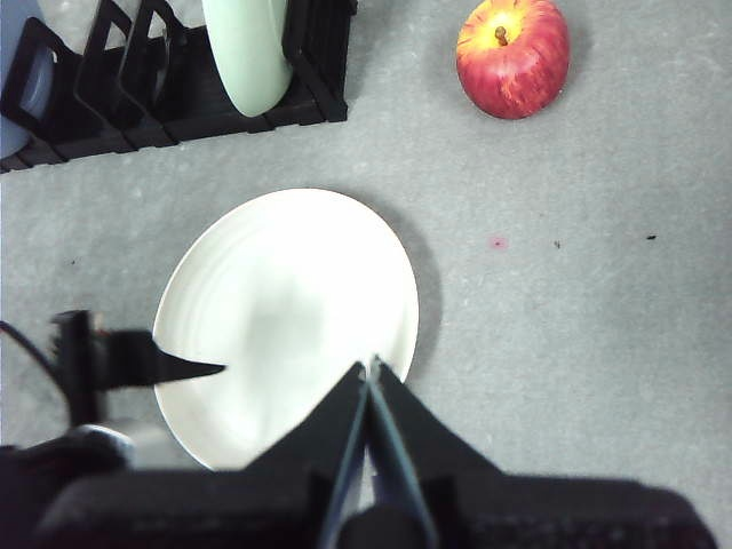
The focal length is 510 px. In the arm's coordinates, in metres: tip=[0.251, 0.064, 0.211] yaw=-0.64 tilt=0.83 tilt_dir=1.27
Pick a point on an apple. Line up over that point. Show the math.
Apple: at (514, 55)
Going straight down, the gripper lands at: (484, 442)
Gap right in the image: about 0.044 m
Gap up in the image: about 0.216 m
Image right, in the arm's axes = (cos(yaw), sin(yaw)) = (cos(-0.64), sin(-0.64)) = (0.802, -0.597)
Image up, in the arm's axes = (-sin(yaw), cos(yaw)) = (0.597, 0.802)
Move = gap right * image right + gap up * image up = 0.044 * (0.802, -0.597) + 0.216 * (0.597, 0.802) = (0.164, 0.147) m
New position = tip + move = (0.251, 0.064) + (0.164, 0.147) = (0.415, 0.211) m
Length of the move = sqrt(0.164^2 + 0.147^2) = 0.220 m
Lined up before the move (within 0.02 m)? 0.220 >= 0.02, so no
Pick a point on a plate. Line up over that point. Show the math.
Plate: at (287, 310)
Going straight down, the gripper lands at: (484, 442)
Gap right in the image: about -0.136 m
Gap up in the image: about 0.094 m
Image right, in the arm's axes = (cos(yaw), sin(yaw)) = (cos(-0.64), sin(-0.64)) = (0.802, -0.597)
Image up, in the arm's axes = (-sin(yaw), cos(yaw)) = (0.597, 0.802)
Move = gap right * image right + gap up * image up = -0.136 * (0.802, -0.597) + 0.094 * (0.597, 0.802) = (-0.053, 0.157) m
New position = tip + move = (0.251, 0.064) + (-0.053, 0.157) = (0.198, 0.221) m
Length of the move = sqrt((-0.053)^2 + 0.157^2) = 0.166 m
Lined up before the move (within 0.02 m)? 0.166 >= 0.02, so no
